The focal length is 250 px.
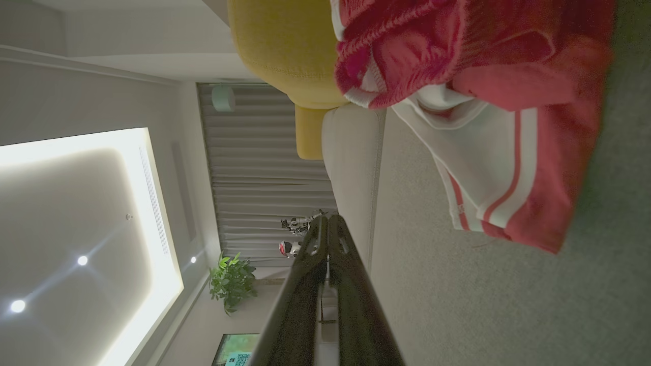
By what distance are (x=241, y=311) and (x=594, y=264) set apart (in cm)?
381.8

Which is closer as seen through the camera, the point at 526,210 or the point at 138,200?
the point at 526,210

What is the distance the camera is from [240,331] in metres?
3.101

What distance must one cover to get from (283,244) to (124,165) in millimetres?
2331

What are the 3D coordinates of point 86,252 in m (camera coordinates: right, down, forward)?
(-2.042, 0.420, 2.068)

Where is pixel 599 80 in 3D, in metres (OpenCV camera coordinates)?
(0.109, -0.049, 0.093)

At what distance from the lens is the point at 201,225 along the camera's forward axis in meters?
4.103

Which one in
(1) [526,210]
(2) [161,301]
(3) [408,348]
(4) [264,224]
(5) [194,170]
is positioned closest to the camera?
(1) [526,210]

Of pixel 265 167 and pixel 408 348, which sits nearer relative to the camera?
pixel 408 348

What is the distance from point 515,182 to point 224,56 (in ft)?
6.837

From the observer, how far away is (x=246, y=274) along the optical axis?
356.5cm

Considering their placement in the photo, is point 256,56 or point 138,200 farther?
point 138,200

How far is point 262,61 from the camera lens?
1.672 feet

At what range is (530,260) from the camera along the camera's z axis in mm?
136

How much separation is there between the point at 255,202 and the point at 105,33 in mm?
2770

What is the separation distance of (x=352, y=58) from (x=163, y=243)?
3.558 meters

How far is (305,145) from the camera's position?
2995 mm

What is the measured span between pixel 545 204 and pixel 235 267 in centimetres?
388.6

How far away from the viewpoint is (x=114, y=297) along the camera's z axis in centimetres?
233.2

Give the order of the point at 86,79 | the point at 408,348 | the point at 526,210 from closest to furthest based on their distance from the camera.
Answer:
the point at 526,210 < the point at 408,348 < the point at 86,79

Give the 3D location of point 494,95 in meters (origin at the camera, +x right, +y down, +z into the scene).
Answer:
(0.084, -0.053, 0.122)

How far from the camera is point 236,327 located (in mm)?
3159

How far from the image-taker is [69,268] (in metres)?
1.855
